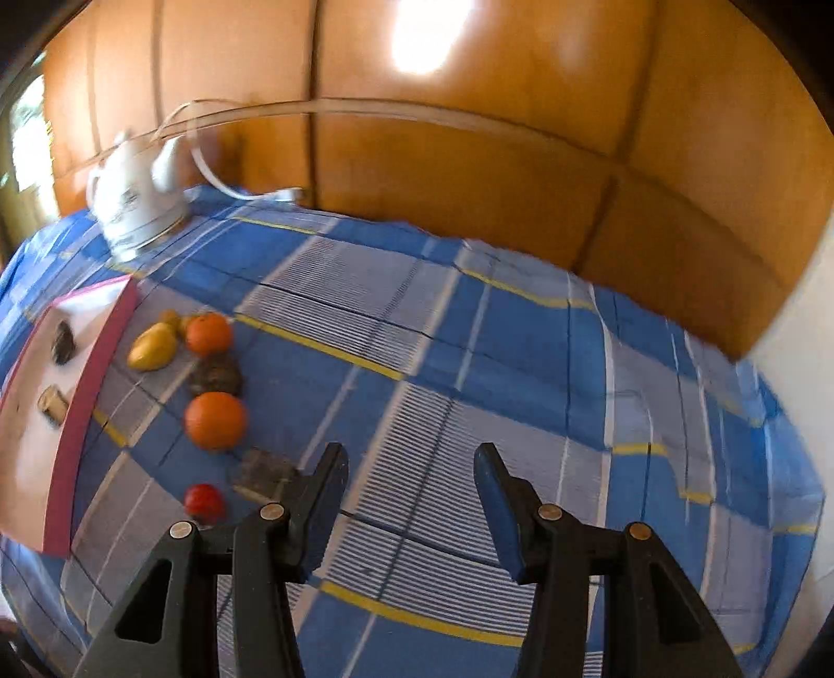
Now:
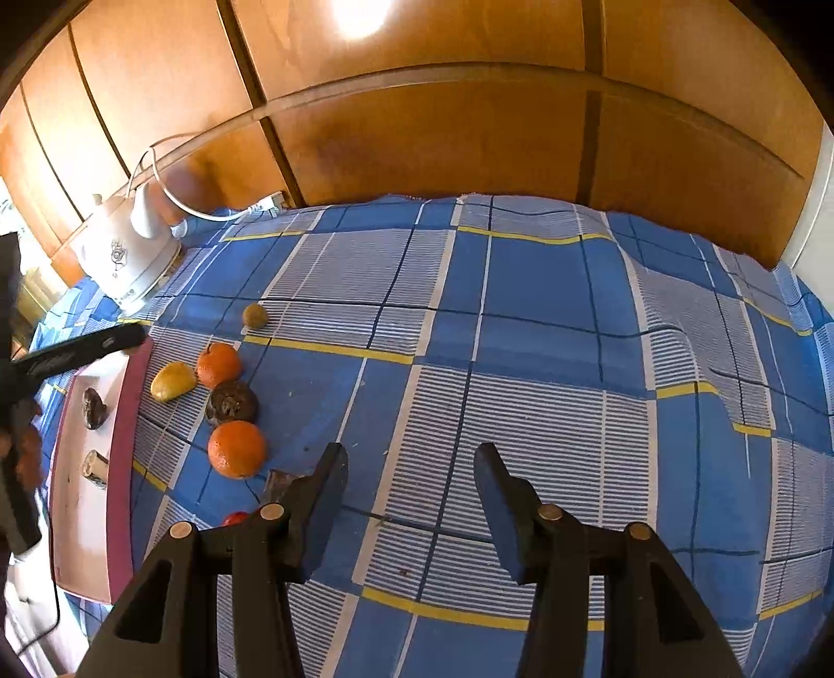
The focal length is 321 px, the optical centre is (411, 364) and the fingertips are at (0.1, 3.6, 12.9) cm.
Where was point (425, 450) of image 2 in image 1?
[402, 460]
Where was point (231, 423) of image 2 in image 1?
[214, 394]
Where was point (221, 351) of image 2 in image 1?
[215, 322]
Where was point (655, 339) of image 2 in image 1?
[619, 401]
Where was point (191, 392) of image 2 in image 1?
[173, 355]
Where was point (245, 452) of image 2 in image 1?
[224, 426]
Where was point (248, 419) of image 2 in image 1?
[233, 395]
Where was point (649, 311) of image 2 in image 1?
[617, 377]
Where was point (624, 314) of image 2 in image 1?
[595, 376]
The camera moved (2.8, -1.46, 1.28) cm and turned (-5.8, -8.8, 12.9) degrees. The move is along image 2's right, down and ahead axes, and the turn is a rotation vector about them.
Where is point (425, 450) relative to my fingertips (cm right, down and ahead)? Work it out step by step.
Match in image 1: (402, 460)
Lens distortion: small
With the camera's turn undone = (402, 460) rotated by (5.8, 8.8, -12.9) degrees = (469, 421)
Disparity in x = 469 - 425 = 44 px
Pixels from centre = 469 - 411 = 58 px
Depth = (focal length · move right - pixels from centre · move ahead) / disparity = (321 · 2.8 - 58 · 1.28) / 44 = (898.8 - 74.24) / 44 = 824.56 / 44 = 18.7 cm
Right of the camera ≈ 0.9 cm
Down from the camera ≈ 5.2 cm
Offset = (right, down, depth) - fingertips = (0.9, 5.2, 18.7) - (0.1, 3.6, 12.9) = (0.8, 1.6, 5.8) cm
Between the fingers? no
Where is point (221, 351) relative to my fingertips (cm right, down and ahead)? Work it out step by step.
Match in image 1: (215, 322)
Lens distortion: noticeable, but triangulation still works here
With the camera's turn undone = (215, 322) rotated by (5.8, 8.8, -12.9) degrees = (268, 330)
Disparity in x = 268 - 221 = 47 px
Pixels from centre = 268 - 411 = -143 px
Depth = (focal length · move right - pixels from centre · move ahead) / disparity = (321 · 2.8 - (-143) · 1.28) / 47 = (898.8 - (-183.04)) / 47 = 1081.84 / 47 = 23.0 cm
Right of the camera ≈ -15.5 cm
Down from the camera ≈ -1.1 cm
Offset = (right, down, depth) - fingertips = (-15.5, -1.1, 23.0) - (0.1, 3.6, 12.9) = (-15.6, -4.7, 10.1) cm
Between the fingers? no
